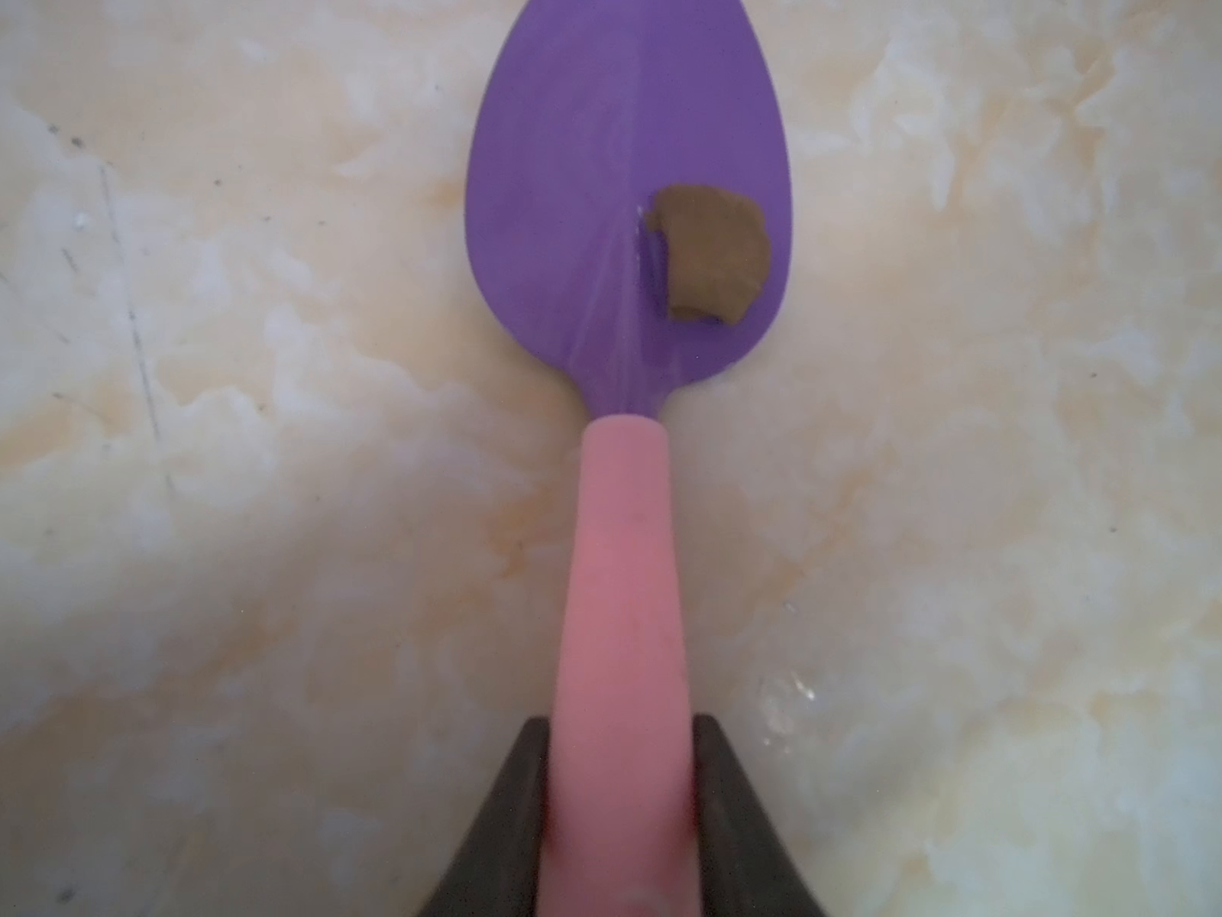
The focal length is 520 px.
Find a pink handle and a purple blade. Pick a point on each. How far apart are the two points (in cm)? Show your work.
Pink handle: pixel (621, 804), depth ≈ 7.2 cm
Purple blade: pixel (632, 100), depth ≈ 11.4 cm
Difference across the image ≈ 11.9 cm
Depth difference = 11.4 − 7.2 = 4.2 cm
Total distance = √(difference across the image² + depth difference²) = √(11.9² + 4.2²) = 12.6 cm
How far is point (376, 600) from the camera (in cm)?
10.0
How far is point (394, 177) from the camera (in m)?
0.115
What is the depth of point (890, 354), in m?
0.124
